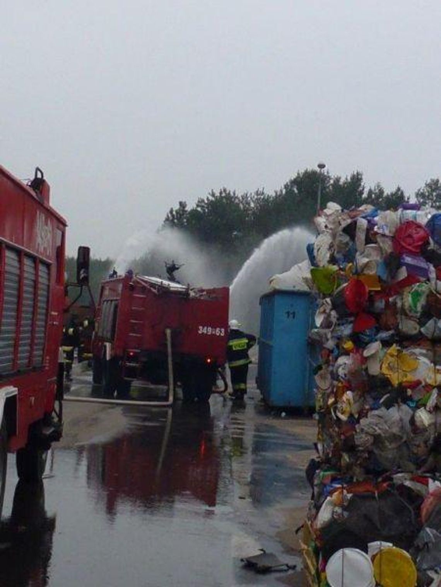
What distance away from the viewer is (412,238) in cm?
628

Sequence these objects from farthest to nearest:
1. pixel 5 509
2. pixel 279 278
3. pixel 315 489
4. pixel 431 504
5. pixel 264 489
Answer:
pixel 279 278 > pixel 264 489 > pixel 5 509 > pixel 315 489 > pixel 431 504

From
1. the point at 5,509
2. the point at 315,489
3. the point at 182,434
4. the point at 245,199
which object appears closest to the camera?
the point at 315,489

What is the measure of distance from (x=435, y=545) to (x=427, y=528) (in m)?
0.12

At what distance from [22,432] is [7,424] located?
60 cm

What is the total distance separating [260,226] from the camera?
62406 millimetres

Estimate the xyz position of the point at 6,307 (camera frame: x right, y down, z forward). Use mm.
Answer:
(-1506, 102, 7293)

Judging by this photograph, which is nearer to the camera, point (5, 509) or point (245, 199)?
point (5, 509)

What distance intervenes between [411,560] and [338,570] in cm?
40

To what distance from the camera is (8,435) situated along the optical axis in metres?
7.93

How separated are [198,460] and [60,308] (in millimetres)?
3146

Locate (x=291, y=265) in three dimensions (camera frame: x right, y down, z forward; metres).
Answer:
(2.46, -0.96, 36.06)

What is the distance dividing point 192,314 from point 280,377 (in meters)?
2.50

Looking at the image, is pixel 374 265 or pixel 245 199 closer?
pixel 374 265

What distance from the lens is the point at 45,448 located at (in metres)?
10.3

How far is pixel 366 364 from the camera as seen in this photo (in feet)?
20.6

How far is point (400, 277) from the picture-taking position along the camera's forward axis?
6258 millimetres

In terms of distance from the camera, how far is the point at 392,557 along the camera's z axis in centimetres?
550

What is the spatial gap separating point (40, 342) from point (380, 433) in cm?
395

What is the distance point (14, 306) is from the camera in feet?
24.9

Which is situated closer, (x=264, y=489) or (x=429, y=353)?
(x=429, y=353)

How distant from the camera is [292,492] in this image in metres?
10.8

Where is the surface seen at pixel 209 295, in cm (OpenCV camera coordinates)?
(-23, 4, 2064)
